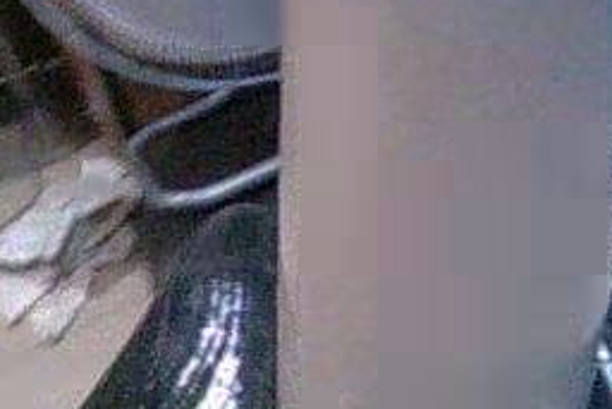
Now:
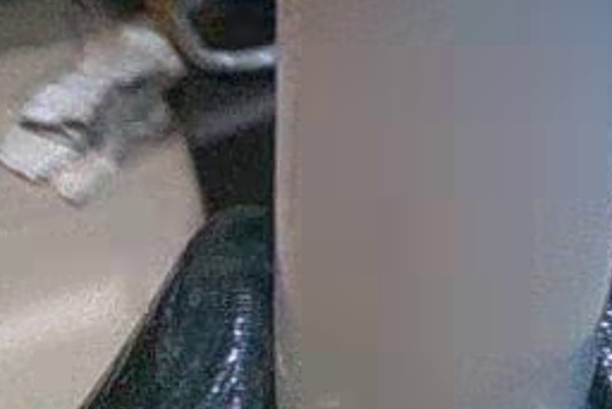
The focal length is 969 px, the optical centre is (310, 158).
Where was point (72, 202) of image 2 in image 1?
[48, 339]
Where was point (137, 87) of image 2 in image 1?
[98, 215]
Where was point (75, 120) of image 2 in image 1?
[41, 256]
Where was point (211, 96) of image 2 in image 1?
[169, 235]
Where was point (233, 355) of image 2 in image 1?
on the gripper
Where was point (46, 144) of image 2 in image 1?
[17, 284]
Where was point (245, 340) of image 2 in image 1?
on the gripper
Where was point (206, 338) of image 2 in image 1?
on the gripper
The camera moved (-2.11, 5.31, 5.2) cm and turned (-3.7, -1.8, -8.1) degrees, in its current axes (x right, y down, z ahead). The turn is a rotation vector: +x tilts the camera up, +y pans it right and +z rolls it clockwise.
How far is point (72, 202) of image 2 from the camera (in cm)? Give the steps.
Match in image 1: (48, 339)
Lens distortion: small
With the camera's turn undone = (48, 339) rotated by (3.7, 1.8, 8.1) degrees = (64, 238)
Disparity in y = 238 − 202 = 36 px
Pixels from centre = 238 − 158 = 80 px
Depth = (focal length × move down − pixels from centre × move ahead) / disparity = (969 × 5.31 − 80 × 5.2) / 36 = (5145.39 − 416) / 36 = 4729.39 / 36 = 131.4 cm
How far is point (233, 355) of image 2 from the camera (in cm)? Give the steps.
Match in image 1: it moves with the camera, so can't triangulate
Depth ≈ 6.2 cm
